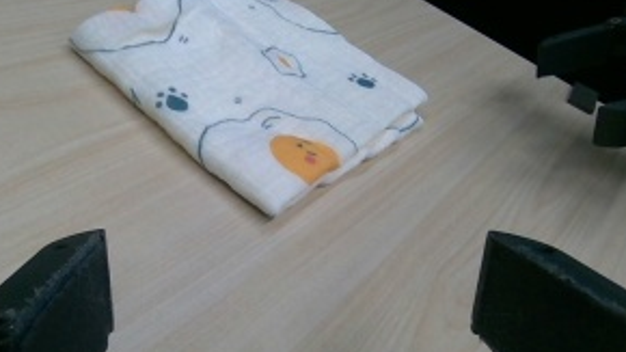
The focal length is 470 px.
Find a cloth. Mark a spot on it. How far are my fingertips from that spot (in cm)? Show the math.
Where the fingertips would meet: at (292, 258), depth ≈ 11.4 cm
Cloth: at (253, 83), depth ≈ 23.9 cm
Forward = object depth - fingertip depth = 23.9 - 11.4 = 12.5 cm
Right of the fingertips ≈ -0.9 cm
Down from the fingertips ≈ -8.1 cm
Straight-line distance = √(forward² + right² + down²) = √(12.5² + (-0.9)² + (-8.1)²) = 14.9 cm
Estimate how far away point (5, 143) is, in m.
0.187
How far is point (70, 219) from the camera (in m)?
0.171
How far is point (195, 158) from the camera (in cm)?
20.4
